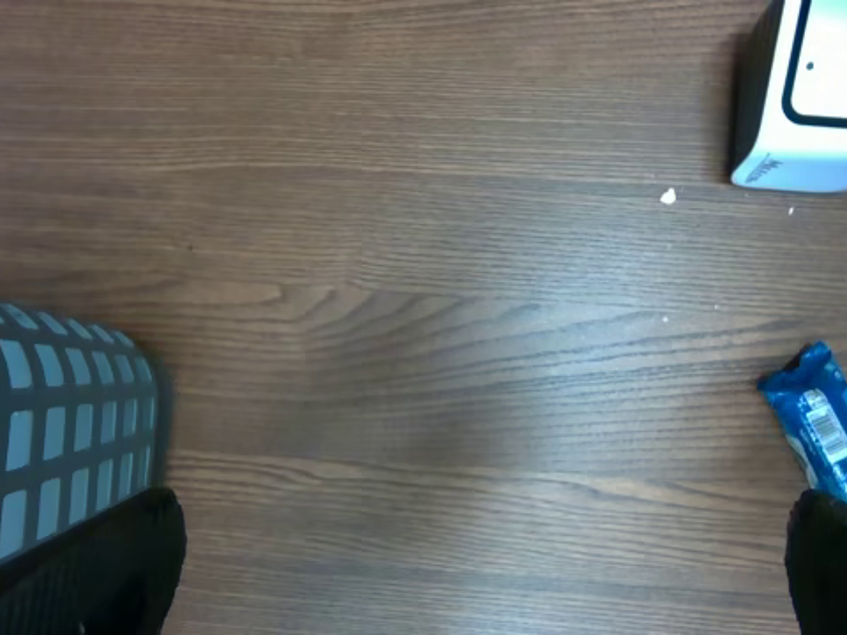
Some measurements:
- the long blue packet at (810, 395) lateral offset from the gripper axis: right 21.8 cm
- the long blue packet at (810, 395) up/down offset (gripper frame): down 13.6 cm
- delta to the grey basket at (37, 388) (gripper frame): left 19.8 cm, down 6.8 cm, forward 14.5 cm
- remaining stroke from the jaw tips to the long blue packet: 24.3 cm
